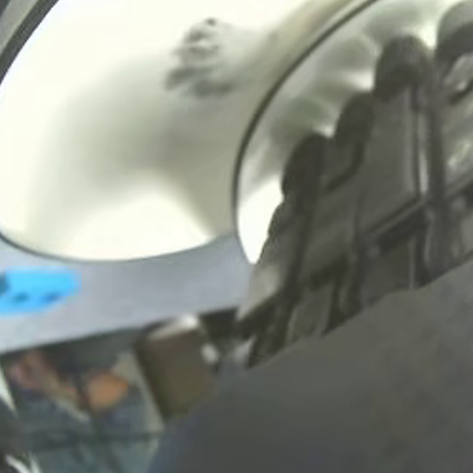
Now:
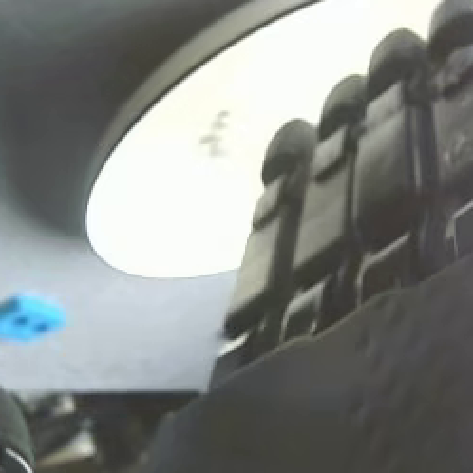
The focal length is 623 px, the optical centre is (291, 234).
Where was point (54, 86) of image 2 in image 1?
out of view
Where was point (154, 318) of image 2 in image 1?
[199, 257]
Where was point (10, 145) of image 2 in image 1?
out of view
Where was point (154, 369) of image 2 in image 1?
[218, 294]
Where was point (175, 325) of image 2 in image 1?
[228, 258]
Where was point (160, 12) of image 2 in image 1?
out of view
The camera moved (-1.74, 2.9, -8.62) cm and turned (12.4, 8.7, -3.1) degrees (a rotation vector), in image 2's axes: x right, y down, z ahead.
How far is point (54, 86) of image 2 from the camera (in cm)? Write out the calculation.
In image 1: out of view, so can't triangulate
Depth by eye ≈ 19.5 cm
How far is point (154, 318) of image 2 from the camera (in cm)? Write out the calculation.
In image 1: (199, 257)
Lens distortion: small
Without the rotation = (199, 257) rotated by (-12.4, -8.7, 3.1) degrees = (89, 391)
Parallax in y = 391 - 318 = 73 px
Pixels from centre = 391 - 234 = 157 px
Depth = (focal length * move down - pixels from centre * move ahead) / parallax = (623 * 2.9 - 157 * (-8.62)) / 73 = (1806.7 - (-1353.34)) / 73 = 3160.04 / 73 = 43.3 cm
